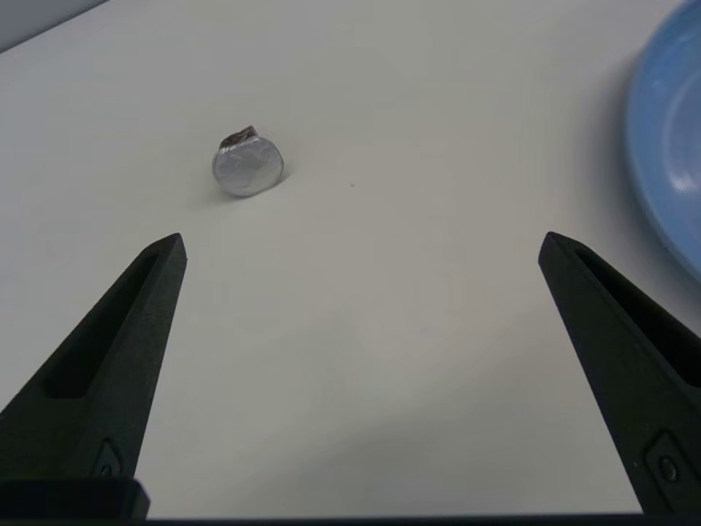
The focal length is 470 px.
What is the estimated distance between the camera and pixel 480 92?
0.892 feet

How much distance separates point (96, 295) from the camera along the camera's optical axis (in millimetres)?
254

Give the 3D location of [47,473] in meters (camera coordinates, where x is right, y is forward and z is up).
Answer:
(-0.040, 0.060, -0.028)

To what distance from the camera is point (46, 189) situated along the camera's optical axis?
0.902ft

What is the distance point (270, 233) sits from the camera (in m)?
0.257

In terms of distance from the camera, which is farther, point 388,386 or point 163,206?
point 163,206

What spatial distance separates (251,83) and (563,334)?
224mm

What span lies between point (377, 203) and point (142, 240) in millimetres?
133

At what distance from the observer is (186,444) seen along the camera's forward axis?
230 millimetres

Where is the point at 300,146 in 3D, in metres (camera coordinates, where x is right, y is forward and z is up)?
(-0.029, 0.271, 0.067)

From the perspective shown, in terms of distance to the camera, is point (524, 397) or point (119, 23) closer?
point (524, 397)

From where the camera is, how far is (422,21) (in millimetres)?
288

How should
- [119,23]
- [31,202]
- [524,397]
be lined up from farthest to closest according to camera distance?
1. [119,23]
2. [31,202]
3. [524,397]

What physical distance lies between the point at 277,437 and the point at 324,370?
0.131 feet

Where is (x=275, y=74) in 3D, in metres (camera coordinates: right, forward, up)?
(-0.046, 0.285, 0.115)

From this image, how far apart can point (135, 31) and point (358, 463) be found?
0.297 m

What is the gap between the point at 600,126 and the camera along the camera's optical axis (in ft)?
0.855

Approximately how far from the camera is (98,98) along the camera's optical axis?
29.0 cm

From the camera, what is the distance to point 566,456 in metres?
0.217

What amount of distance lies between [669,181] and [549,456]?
0.486ft

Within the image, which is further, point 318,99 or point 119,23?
point 119,23

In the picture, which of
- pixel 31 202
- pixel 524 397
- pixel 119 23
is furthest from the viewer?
pixel 119 23

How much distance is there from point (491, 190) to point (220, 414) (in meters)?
0.183
